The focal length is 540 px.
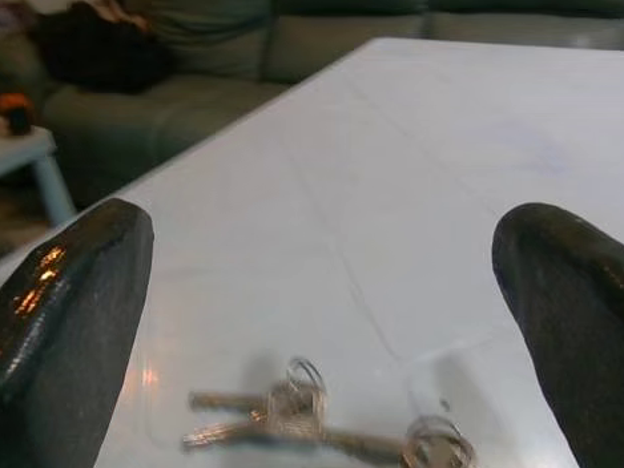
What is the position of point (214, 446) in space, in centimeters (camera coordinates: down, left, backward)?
(8.3, 3.8, -21.3)

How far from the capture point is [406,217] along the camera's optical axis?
1.194ft

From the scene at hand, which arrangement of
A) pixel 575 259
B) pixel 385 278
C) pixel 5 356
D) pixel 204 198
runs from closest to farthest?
pixel 5 356
pixel 575 259
pixel 385 278
pixel 204 198

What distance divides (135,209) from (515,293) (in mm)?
71

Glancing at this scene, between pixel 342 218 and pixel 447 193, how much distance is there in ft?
0.277

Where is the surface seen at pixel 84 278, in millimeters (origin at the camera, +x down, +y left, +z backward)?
(6, 31, -71)

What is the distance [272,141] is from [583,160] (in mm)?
259

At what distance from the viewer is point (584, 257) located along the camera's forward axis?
8.0 cm

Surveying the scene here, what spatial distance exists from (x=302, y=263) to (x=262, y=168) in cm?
14.2

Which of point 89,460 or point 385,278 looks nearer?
point 89,460

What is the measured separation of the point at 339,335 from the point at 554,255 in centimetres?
18.8

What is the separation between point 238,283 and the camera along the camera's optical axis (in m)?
0.304

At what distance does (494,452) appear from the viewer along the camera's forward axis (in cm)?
20.9

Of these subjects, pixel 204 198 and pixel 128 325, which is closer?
pixel 128 325

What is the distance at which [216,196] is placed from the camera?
397 mm

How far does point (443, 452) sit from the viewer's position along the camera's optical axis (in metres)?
0.205

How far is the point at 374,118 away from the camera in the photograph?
20.81 inches

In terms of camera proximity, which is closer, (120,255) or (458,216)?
(120,255)

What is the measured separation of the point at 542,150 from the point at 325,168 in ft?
0.596

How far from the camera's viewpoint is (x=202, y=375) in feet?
0.802

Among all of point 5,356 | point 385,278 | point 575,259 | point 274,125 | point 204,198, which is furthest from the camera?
point 274,125

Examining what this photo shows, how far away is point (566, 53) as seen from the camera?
815mm

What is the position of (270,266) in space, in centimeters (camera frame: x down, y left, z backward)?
(1.9, 2.5, -31.9)
